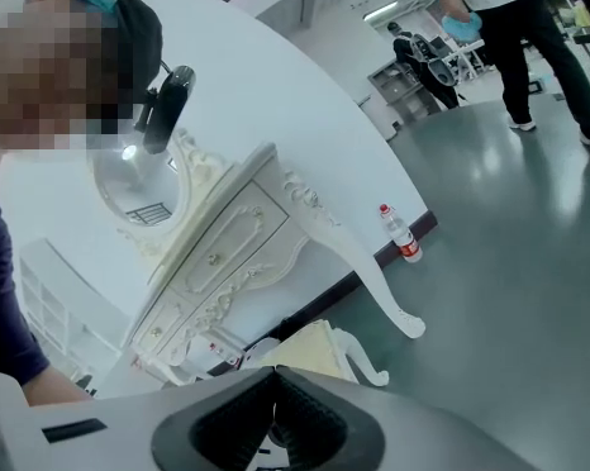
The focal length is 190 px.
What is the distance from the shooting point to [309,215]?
1.457ft

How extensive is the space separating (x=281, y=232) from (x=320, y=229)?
0.093m

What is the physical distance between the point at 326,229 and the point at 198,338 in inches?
46.13

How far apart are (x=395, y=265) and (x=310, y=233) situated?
65.4cm

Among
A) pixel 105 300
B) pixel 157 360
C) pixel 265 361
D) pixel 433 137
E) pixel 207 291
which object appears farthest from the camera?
pixel 433 137

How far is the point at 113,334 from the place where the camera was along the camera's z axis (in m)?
0.855

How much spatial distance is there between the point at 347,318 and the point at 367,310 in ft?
0.352

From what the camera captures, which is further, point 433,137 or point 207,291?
point 433,137

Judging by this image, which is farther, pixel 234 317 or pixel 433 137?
pixel 433 137

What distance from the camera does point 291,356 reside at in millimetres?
353

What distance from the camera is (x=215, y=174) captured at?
29.75 inches

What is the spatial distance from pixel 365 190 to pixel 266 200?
0.574 m

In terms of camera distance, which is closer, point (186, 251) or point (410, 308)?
point (186, 251)

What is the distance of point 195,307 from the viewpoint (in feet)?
1.699

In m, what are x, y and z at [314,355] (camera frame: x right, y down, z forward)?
(0.042, 0.228, 0.322)

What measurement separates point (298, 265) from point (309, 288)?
147 millimetres

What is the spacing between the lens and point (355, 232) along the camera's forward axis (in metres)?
0.894

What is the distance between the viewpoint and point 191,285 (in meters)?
0.492

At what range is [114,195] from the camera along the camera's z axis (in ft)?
2.517

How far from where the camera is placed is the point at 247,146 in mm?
756

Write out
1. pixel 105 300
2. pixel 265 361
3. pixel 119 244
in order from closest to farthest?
pixel 265 361 → pixel 119 244 → pixel 105 300

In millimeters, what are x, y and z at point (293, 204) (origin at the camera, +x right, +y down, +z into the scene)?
(-4, -71, 435)

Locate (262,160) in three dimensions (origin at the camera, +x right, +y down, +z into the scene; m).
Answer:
(-0.064, -0.157, 0.387)
